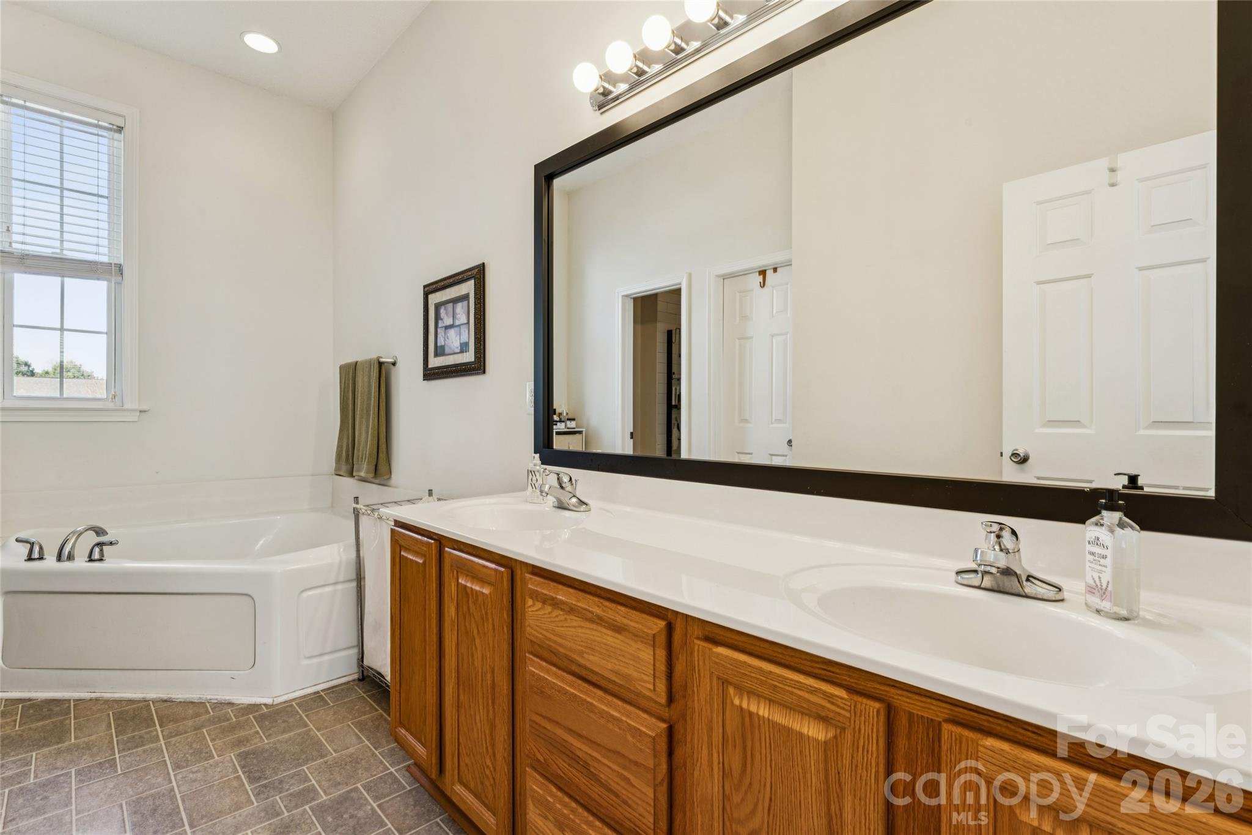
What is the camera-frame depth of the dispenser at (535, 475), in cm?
177.6
